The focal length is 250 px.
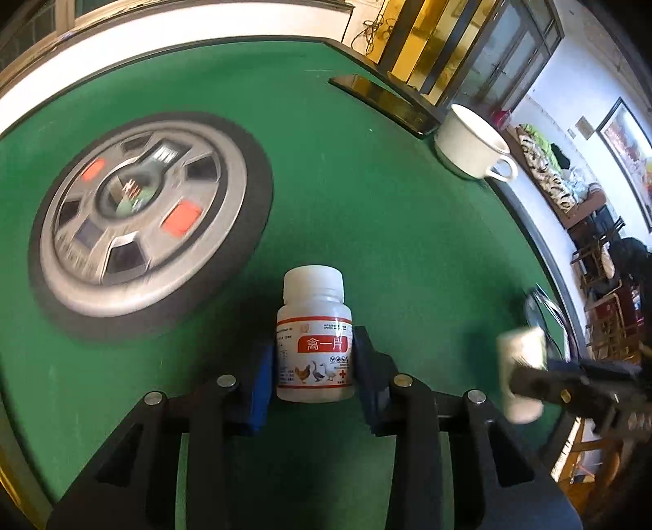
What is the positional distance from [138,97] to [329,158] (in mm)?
274

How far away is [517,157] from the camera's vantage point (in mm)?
2149

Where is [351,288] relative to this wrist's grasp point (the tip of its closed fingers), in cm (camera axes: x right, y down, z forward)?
(2.4, -2.2, 3.1)

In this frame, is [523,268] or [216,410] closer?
[216,410]

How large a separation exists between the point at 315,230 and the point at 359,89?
26.7 centimetres

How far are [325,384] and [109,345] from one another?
0.129m

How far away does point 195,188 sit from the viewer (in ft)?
0.547

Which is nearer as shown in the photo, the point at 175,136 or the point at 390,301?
the point at 390,301

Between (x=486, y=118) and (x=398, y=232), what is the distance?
3.688 meters

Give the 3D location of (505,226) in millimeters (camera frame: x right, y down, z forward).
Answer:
(240, -53, 246)

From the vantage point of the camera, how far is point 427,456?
44 mm

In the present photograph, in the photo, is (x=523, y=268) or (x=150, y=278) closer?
(x=150, y=278)

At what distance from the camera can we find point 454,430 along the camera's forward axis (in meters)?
0.063

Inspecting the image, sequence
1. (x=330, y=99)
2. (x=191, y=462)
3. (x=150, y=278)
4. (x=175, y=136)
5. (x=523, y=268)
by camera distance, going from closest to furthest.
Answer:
(x=191, y=462)
(x=150, y=278)
(x=175, y=136)
(x=523, y=268)
(x=330, y=99)

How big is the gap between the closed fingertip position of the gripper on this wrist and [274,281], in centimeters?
4.2

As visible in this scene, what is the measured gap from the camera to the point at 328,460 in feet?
0.367

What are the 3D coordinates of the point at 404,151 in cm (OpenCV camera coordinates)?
(10.0, -13.2, 25.0)

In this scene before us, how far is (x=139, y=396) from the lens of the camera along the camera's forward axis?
0.103 metres

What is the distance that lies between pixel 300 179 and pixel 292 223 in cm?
4.4

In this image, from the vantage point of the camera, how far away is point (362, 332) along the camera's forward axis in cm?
11.2

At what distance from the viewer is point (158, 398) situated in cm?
6.2

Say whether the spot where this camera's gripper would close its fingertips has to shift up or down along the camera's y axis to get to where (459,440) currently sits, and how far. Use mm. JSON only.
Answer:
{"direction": "down", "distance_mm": 21}

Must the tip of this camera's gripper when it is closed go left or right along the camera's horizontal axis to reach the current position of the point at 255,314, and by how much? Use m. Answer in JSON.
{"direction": "left", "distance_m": 0.034}

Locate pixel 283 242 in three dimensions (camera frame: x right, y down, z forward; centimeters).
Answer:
(-2.1, -1.7, 16.5)

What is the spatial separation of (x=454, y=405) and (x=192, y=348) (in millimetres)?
129

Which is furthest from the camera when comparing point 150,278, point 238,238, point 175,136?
point 175,136

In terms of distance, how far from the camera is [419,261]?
0.606 ft
